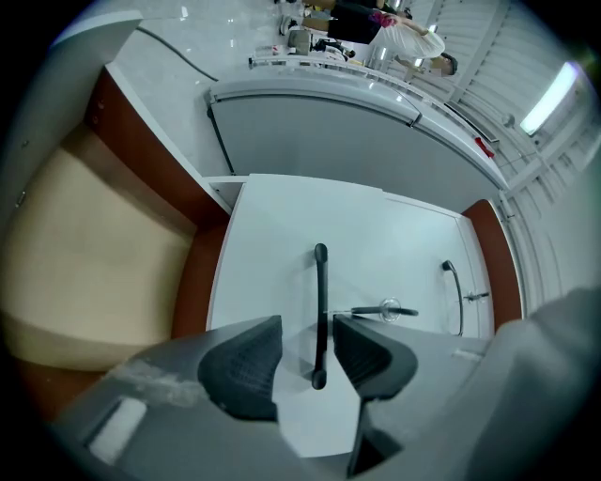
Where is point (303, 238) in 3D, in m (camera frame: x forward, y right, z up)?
(0.144, 0.000, 0.005)

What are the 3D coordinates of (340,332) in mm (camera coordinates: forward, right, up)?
(93, 27, -66)

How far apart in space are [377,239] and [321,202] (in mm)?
78

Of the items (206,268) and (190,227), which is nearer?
(206,268)

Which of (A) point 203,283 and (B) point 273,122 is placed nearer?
(A) point 203,283

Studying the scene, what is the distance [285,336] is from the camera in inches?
4.20

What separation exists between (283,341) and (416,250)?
18.1 centimetres

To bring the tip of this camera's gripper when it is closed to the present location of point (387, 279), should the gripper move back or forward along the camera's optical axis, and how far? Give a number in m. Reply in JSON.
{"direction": "forward", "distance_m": 0.024}

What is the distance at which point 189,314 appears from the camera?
17.2 cm

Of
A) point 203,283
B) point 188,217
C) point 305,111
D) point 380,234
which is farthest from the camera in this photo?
point 305,111

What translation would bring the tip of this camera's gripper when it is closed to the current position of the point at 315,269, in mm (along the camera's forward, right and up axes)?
(23, 3, 29)

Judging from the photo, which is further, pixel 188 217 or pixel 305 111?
pixel 305 111

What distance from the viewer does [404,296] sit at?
0.418 ft

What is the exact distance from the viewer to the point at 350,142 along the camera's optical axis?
40.7 centimetres

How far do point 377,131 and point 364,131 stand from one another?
1.59 inches

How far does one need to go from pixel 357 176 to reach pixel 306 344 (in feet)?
2.01

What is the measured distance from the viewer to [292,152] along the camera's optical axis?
18.38 inches

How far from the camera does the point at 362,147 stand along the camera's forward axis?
0.42 metres

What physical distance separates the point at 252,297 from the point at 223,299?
0.090 feet

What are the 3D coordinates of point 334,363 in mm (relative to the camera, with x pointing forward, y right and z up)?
(113, 30, -118)

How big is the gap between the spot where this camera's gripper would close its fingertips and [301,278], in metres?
0.03

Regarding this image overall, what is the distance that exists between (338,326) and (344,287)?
0.133 ft

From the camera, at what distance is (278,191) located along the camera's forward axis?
16.6 cm

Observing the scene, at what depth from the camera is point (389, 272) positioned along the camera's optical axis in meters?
0.14

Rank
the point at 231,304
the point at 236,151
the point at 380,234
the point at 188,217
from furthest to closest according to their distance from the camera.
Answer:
the point at 236,151 → the point at 188,217 → the point at 380,234 → the point at 231,304

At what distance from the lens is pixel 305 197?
165 mm

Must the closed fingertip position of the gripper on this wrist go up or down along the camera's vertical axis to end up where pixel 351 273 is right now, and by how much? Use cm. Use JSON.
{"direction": "up", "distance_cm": 2.3}
